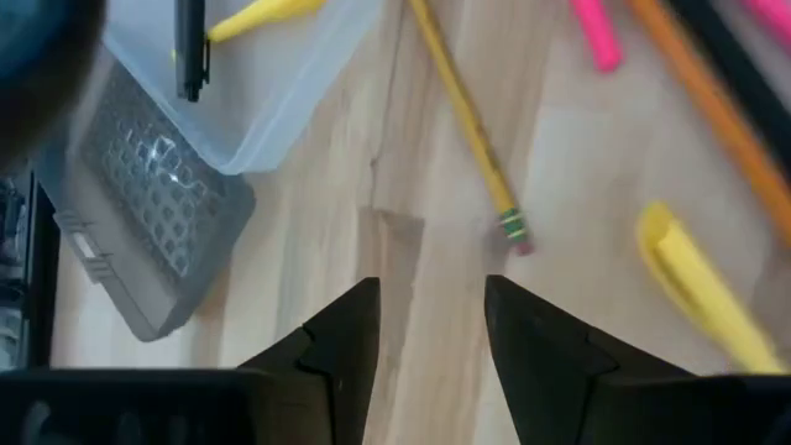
### Give the lateral move that would center the gripper on the yellow pencil at pixel 512,220. Measure in centimeters.
4.0 to the right

### Give the lateral move that would center the gripper on the yellow highlighter at pixel 682,271. Measure in centimeters.
9.4 to the right

### Looking at this photo, what's the depth of the yellow highlighter at pixel 682,271? Measure in centimeters. Digits only.
14.5

